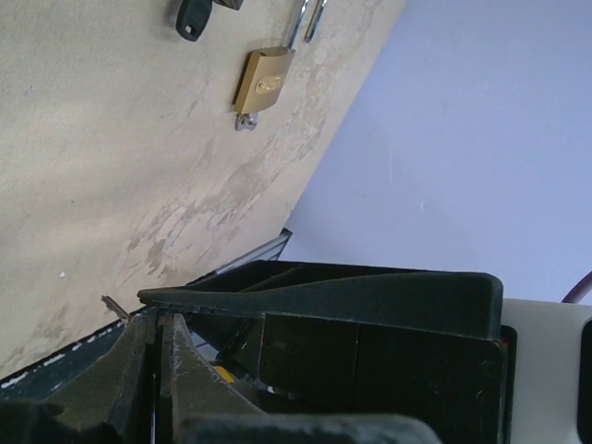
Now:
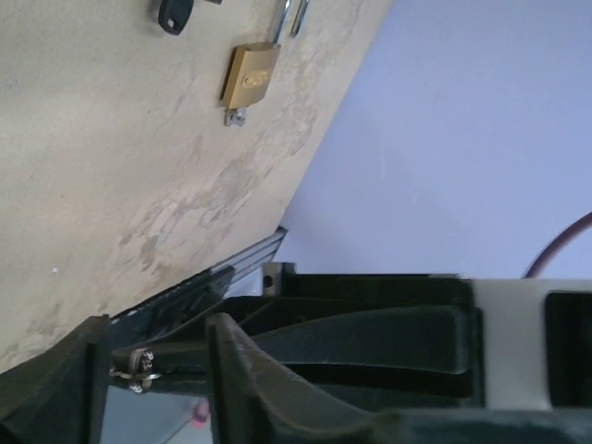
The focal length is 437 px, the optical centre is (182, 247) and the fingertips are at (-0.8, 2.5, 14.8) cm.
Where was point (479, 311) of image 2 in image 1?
[513, 335]
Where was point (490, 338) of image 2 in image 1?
[517, 369]
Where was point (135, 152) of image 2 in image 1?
[146, 157]
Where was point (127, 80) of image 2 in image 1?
[141, 85]
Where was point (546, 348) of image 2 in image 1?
[577, 383]
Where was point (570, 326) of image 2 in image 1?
out of view
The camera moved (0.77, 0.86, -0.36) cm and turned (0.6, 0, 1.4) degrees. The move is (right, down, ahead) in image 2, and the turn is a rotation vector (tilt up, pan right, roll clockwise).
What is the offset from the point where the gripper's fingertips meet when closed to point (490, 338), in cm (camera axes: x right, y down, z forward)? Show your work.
Same point in image 1: (517, 369)
Lens distortion: small
With the camera's turn undone = (517, 369) rotated by (-0.6, 0, -1.4) degrees = (521, 366)
Parallax in x = 521 - 490 = 31 px
Pixels from centre = 521 - 182 = 339 px
Depth = (focal length * move right - pixels from centre * move ahead) / parallax = (437 * 0.77 - 339 * (-0.36)) / 31 = (336.49 - (-122.04)) / 31 = 458.53 / 31 = 14.8 cm
Right of the camera = (x - centre x) * depth / focal length = (490 - 182) * 14.8 / 437 = 10.4 cm
Down from the camera = (y - centre y) * depth / focal length = (338 - 247) * 14.8 / 437 = 3.1 cm
Offset = (right, down, depth) - fingertips = (10.4, 3.1, 14.8) - (-0.8, 2.5, 14.8) = (11.2, 0.6, 0.0) cm
Between the fingers? no
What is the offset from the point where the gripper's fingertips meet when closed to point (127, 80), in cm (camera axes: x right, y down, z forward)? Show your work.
Same point in image 1: (141, 85)
Lens distortion: small
With the camera's turn undone = (141, 85) rotated by (-0.6, 0, -1.4) degrees = (137, 91)
Parallax in y = 91 - 80 = 11 px
Pixels from centre = 91 - 247 = -156 px
Depth = (focal length * move down - pixels from centre * move ahead) / parallax = (437 * 0.86 - (-156) * (-0.36)) / 11 = (375.82 - 56.16) / 11 = 319.66 / 11 = 29.1 cm
Right of the camera = (x - centre x) * depth / focal length = (127 - 182) * 29.1 / 437 = -3.7 cm
Down from the camera = (y - centre y) * depth / focal length = (80 - 247) * 29.1 / 437 = -11.1 cm
Offset = (right, down, depth) - fingertips = (-3.7, -11.1, 29.1) - (-0.8, 2.5, 14.8) = (-2.9, -13.6, 14.3) cm
Between the fingers? no
